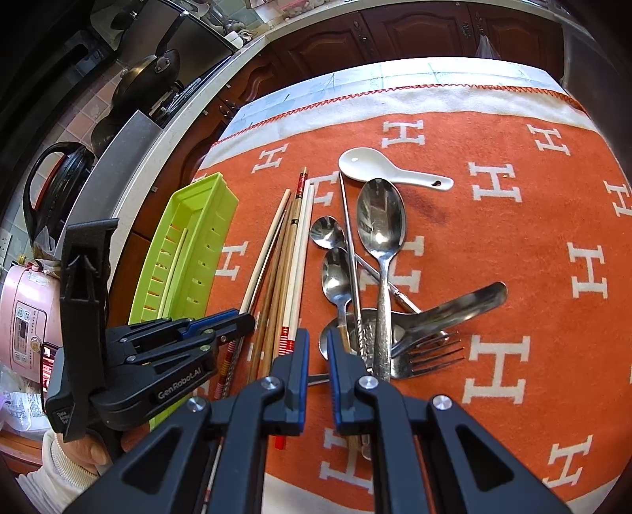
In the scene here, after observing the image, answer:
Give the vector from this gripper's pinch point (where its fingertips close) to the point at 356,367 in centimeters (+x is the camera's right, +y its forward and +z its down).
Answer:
(1.5, -3.7, 0.2)

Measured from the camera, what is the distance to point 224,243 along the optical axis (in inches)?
10.67

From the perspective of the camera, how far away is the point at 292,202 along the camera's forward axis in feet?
0.786

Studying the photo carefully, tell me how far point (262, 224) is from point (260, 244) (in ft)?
0.080

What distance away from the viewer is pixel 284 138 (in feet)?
0.990

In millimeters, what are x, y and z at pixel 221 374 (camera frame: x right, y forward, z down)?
(-90, 203, 97)

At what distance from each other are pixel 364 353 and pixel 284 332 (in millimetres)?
68

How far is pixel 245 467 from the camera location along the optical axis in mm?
42

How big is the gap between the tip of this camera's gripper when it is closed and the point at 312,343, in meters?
0.054

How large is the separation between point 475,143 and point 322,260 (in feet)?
0.629

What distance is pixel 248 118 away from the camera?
405 mm

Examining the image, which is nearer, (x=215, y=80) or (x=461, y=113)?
(x=461, y=113)

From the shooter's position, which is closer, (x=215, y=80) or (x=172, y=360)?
(x=172, y=360)

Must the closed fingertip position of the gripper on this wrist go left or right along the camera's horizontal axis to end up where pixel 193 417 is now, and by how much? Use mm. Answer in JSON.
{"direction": "left", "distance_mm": 40}

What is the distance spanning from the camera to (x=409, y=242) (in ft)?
0.571

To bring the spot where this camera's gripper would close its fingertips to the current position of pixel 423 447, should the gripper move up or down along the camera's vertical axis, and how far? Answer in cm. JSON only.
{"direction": "down", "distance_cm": 2.2}

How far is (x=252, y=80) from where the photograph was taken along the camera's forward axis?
22.20 inches

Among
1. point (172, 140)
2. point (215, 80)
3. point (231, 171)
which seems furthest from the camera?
point (215, 80)

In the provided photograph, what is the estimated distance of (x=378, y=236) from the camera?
17.5 cm

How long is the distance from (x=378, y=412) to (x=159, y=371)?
0.392 feet

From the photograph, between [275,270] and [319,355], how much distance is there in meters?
0.086

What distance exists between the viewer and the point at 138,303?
25.7 cm

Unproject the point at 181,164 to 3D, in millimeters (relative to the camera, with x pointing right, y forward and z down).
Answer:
(-294, 426, -234)

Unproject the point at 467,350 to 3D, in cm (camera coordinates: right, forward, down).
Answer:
(9.8, 12.9, 5.1)

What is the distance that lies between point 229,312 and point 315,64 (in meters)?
0.937

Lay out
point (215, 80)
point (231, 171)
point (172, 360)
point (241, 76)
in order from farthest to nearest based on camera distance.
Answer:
point (241, 76) > point (215, 80) > point (231, 171) > point (172, 360)

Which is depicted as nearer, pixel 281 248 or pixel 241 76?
pixel 281 248
